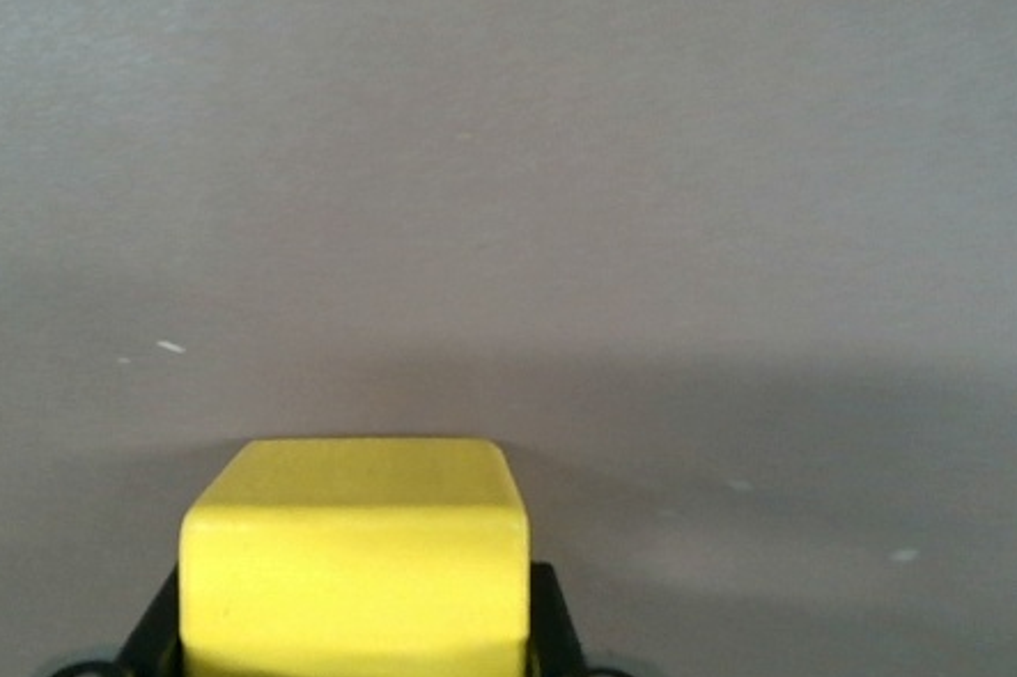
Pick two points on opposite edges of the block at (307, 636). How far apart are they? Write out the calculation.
Actual size ≈ 4.8 cm
Endpoints: (182, 636), (526, 636)
Apparent size = 526 − 182 = 344 px
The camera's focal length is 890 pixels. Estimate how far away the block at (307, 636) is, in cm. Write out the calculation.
Depth = focal length × actual size / apparent size = 890 × 4.8 / 344 = 12.4 cm
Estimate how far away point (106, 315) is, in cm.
17.3
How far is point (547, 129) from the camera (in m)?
0.170
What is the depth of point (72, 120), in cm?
17.0
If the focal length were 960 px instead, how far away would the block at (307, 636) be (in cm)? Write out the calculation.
Depth = focal length × actual size / apparent size = 960 × 4.8 / 344 = 13.4 cm
